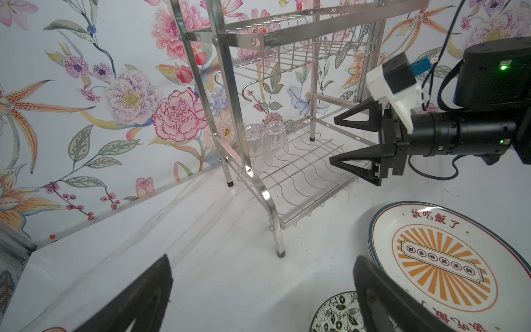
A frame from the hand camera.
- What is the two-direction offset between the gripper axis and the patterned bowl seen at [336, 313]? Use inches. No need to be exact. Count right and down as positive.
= +3, +6
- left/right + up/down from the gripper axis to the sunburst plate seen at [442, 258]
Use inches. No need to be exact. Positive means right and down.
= +11, +7
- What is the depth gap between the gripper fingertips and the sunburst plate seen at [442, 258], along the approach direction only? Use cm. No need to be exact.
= 13
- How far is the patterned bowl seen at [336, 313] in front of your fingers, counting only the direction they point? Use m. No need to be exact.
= 0.06
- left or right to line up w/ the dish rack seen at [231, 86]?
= left
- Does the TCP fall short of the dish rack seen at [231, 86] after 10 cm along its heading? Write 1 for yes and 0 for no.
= 1
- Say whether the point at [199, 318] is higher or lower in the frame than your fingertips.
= lower
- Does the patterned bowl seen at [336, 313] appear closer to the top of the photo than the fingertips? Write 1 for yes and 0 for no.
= 0
